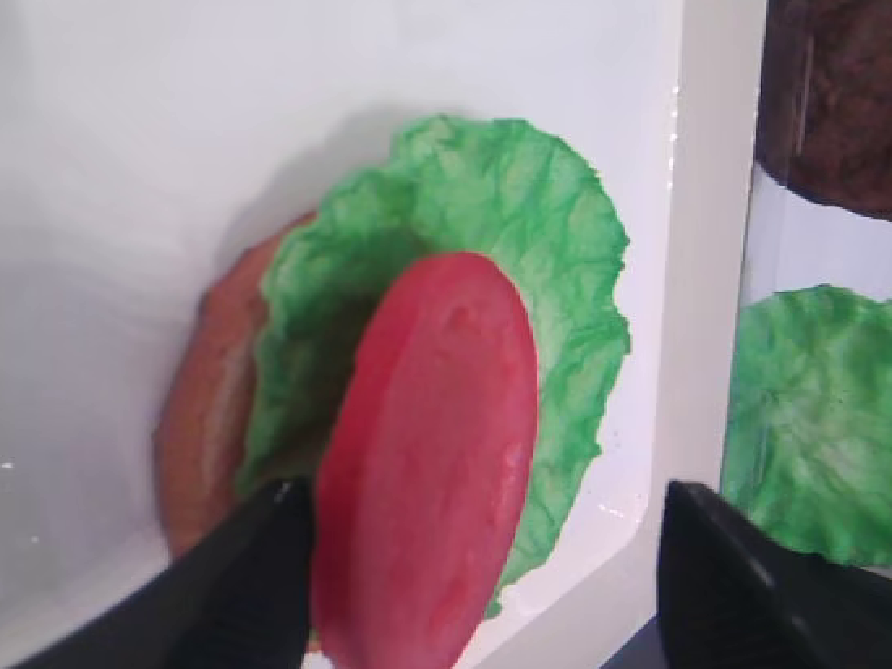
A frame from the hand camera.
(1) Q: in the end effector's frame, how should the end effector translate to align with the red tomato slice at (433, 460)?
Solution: 0.9cm left / 0.1cm up
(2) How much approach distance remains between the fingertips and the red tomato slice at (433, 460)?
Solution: 1.3cm
